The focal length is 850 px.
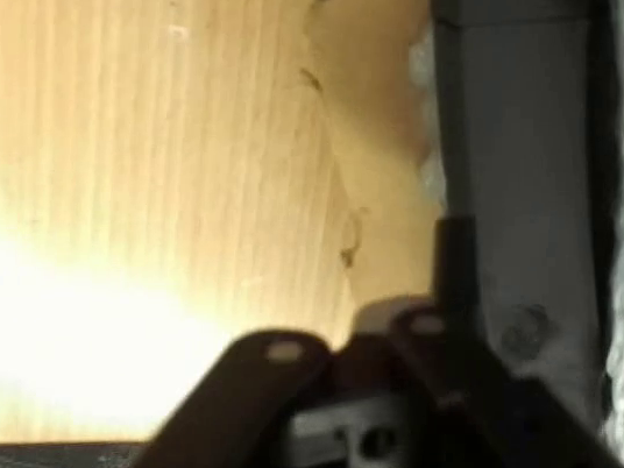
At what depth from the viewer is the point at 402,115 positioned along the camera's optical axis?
0.585 ft

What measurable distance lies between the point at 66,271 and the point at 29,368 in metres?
0.030

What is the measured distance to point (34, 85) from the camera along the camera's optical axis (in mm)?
224

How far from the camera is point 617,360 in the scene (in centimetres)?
17.9

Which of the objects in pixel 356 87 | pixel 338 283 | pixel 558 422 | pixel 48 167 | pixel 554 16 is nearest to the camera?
pixel 558 422

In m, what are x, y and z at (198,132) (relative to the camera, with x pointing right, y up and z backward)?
(-0.028, 0.026, -0.233)

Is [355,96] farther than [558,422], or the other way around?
[355,96]

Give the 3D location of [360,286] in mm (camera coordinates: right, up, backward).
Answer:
(11, -12, -193)

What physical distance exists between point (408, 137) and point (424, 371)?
0.080 metres

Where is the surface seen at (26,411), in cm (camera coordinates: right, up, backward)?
(-7.7, -4.9, -25.7)

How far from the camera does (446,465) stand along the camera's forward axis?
103mm

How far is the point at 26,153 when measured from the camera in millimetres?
230

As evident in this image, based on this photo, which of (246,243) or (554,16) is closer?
(554,16)

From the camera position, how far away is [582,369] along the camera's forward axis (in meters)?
0.186

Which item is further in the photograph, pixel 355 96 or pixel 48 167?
pixel 48 167

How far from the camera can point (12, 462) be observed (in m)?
1.318

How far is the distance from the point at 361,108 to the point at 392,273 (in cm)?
3.8

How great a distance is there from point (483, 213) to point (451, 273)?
3.4 centimetres

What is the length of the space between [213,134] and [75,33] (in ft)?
0.130

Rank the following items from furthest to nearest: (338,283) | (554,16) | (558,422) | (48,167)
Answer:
1. (338,283)
2. (48,167)
3. (554,16)
4. (558,422)

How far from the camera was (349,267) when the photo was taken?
192 millimetres

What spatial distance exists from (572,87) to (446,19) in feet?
0.091

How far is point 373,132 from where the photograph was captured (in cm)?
17.9
